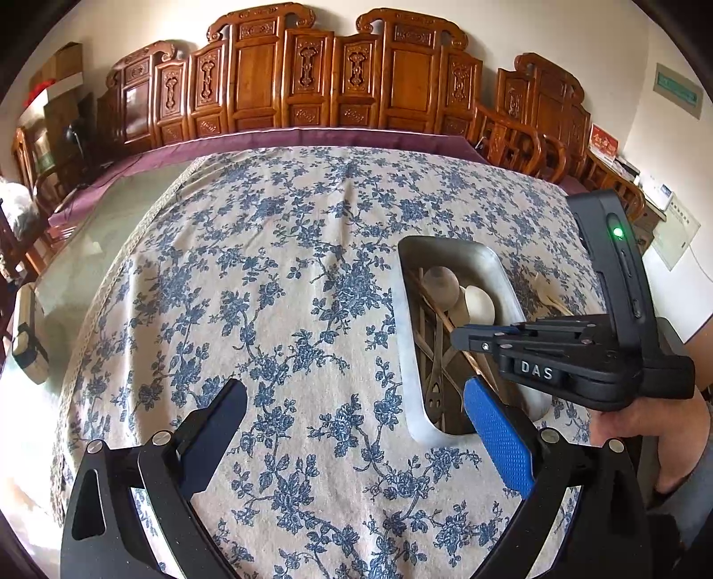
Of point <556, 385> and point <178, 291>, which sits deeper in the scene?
Point <178, 291>
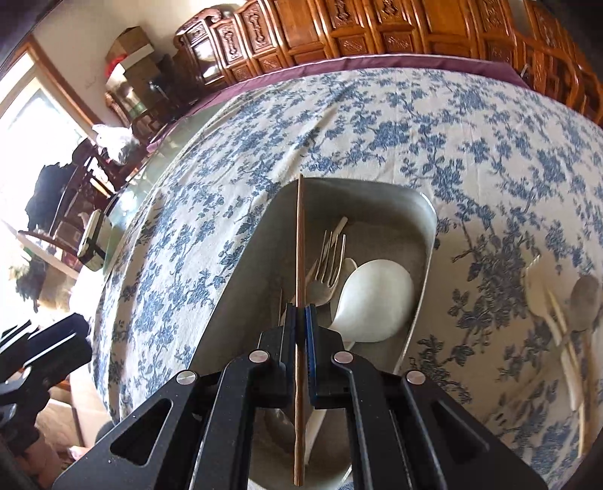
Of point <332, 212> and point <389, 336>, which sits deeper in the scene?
Point <332, 212>
